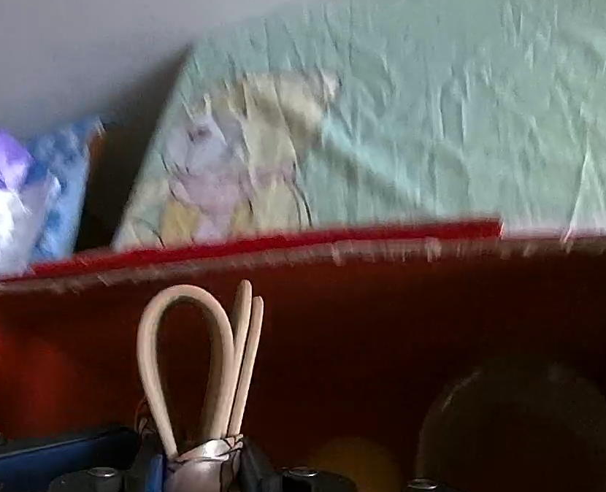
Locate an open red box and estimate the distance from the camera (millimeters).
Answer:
(274, 256), 161 millimeters

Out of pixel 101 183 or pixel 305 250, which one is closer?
pixel 305 250

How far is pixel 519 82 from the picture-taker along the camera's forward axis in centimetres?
34.2

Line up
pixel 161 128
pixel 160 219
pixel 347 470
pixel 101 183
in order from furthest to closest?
1. pixel 101 183
2. pixel 161 128
3. pixel 160 219
4. pixel 347 470

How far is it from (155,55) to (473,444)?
0.48 metres

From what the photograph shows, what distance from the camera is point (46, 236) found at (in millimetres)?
432

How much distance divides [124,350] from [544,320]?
184 millimetres

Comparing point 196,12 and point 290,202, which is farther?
point 196,12

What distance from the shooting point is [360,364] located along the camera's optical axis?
8.42 inches

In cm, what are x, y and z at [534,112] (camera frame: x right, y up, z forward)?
(15.2, 8.8, 32.4)

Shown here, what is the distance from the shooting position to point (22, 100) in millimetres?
575

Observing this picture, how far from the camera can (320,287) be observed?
0.557 feet

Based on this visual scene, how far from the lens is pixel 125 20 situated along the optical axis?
1.615 feet

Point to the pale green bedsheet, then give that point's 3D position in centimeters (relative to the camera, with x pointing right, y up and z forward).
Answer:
(531,95), at (15.4, 10.2, 33.2)

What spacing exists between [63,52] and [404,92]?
370 millimetres

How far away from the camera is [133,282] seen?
0.18 m

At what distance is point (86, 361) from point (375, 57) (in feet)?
1.00

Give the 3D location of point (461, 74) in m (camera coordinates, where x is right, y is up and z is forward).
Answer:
(0.115, 0.122, 0.365)

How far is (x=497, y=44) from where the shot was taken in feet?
1.21
